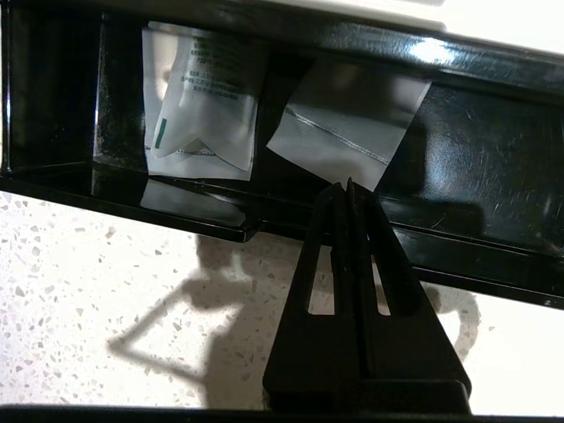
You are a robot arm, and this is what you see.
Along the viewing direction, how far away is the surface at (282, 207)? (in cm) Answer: 14.8
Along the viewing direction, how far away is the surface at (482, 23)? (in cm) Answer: 8.1
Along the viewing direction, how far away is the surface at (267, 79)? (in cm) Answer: 14.4
